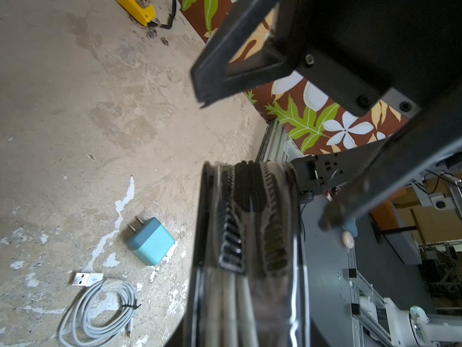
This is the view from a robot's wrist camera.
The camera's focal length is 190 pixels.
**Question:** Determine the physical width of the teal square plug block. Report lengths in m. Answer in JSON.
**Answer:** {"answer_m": 0.048}

